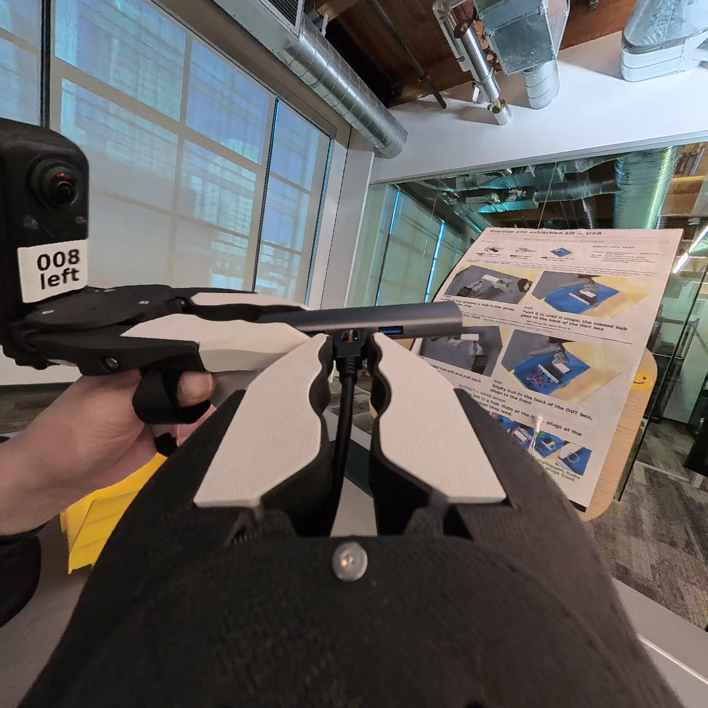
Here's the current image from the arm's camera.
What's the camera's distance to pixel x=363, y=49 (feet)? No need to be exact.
Approx. 9 feet.

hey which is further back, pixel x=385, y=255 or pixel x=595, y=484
Pixel x=385, y=255.

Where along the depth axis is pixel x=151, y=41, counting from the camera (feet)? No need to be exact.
Approx. 7 feet.

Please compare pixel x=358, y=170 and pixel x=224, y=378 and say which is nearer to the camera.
Pixel x=224, y=378.

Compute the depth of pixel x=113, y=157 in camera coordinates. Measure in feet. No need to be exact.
Approx. 7 feet.

